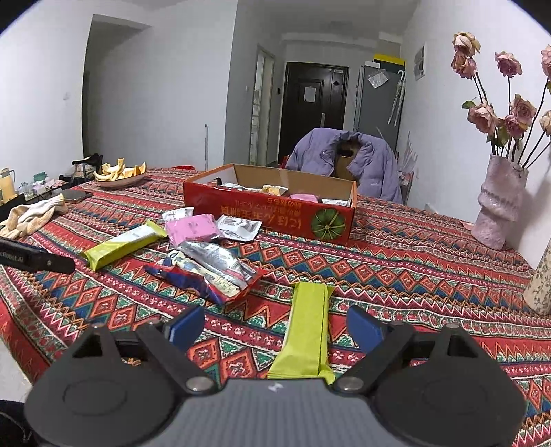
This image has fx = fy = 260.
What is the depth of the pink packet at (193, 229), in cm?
41.1
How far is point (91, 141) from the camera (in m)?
3.230
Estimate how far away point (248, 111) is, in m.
3.150
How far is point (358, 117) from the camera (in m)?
2.636
